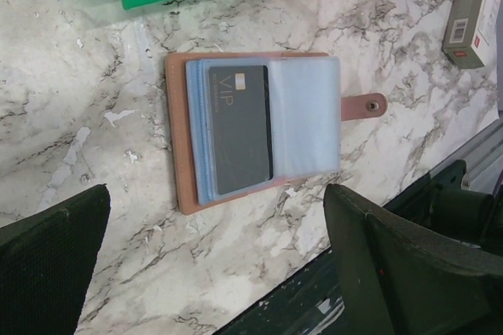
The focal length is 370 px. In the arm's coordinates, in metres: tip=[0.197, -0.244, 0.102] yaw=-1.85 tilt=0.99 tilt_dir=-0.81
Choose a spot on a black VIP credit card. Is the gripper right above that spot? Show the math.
Black VIP credit card: at (239, 82)
Where the gripper would land: (126, 167)
Offset right in the image ≈ 0.078 m
Offset up in the image ≈ 0.056 m
Image right, in the arm's axes = (cos(yaw), sin(yaw)) = (cos(-1.85), sin(-1.85)) = (-0.276, -0.961)
Image up, in the arm's axes = (-sin(yaw), cos(yaw)) = (0.961, -0.276)
Move = offset right * image right + offset up * image up = 0.078 * (-0.276, -0.961) + 0.056 * (0.961, -0.276) = (0.032, -0.090) m
Target = tip + move = (0.197, -0.244) + (0.032, -0.090) = (0.229, -0.334) m
Length of the move = sqrt(0.032^2 + (-0.090)^2) = 0.096 m
Lined up (within 0.02 m)? 0.096 >= 0.02, so no
